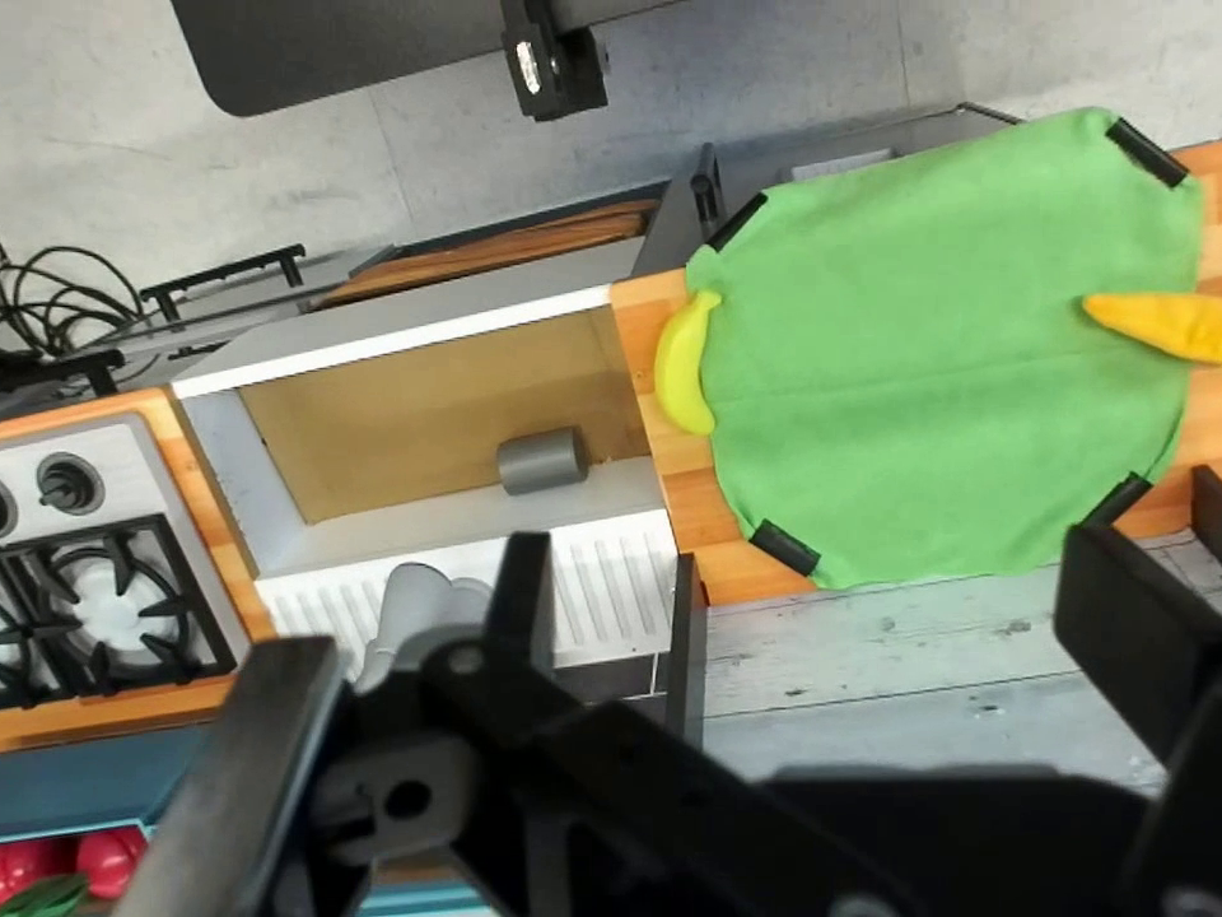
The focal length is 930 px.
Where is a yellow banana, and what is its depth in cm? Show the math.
Pixel: (684, 363)
Edge pixels: (682, 430), (689, 296)
Span in the image = √((689 - 682)² + (430 - 296)²) = 134 px
True span ≈ 8.3 cm
Depth = focal length · true span / span in the image = 930 · 8.3 / 134 = 57.6 cm
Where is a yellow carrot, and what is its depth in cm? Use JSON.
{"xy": [1195, 326], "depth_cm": 52.7}
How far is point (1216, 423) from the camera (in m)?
0.574
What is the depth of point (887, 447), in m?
0.598
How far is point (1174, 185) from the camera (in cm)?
51.8
